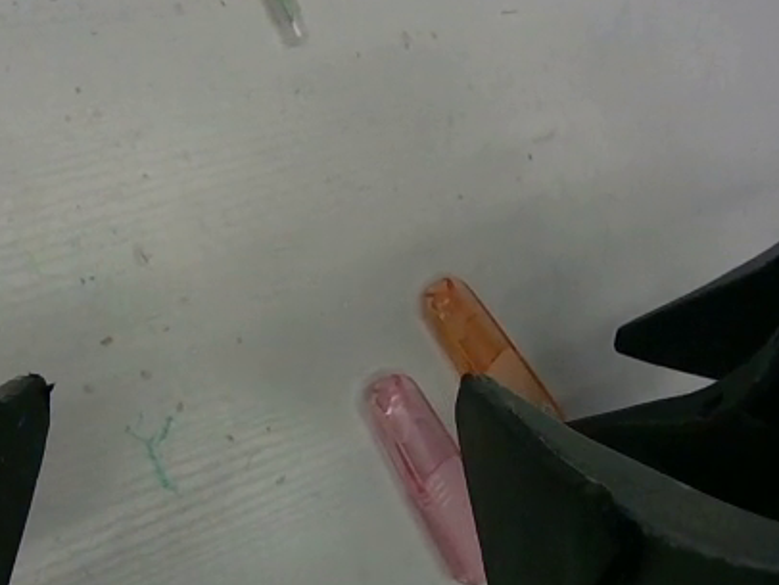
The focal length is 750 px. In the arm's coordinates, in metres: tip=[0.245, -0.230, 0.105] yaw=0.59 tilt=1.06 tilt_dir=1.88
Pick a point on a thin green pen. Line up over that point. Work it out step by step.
Thin green pen: pixel (294, 29)
Going straight down, the gripper lands at: (135, 385)
Gap right in the picture ≈ 0.054 m
Gap up in the picture ≈ 0.131 m
Picture right, in the arm's axes = (cos(yaw), sin(yaw)) = (cos(0.59), sin(0.59)) = (0.831, 0.556)
Picture up, in the arm's axes = (-sin(yaw), cos(yaw)) = (-0.556, 0.831)
Move = gap right × picture right + gap up × picture up = 0.054 × (0.831, 0.556) + 0.131 × (-0.556, 0.831) = (-0.028, 0.139) m
New position = tip + move = (0.245, -0.230) + (-0.028, 0.139) = (0.217, -0.091) m
Distance to move = √((-0.028)² + 0.139²) = 0.142 m
Lined up before the move (within 0.02 m)? 0.142 ≥ 0.02, so no
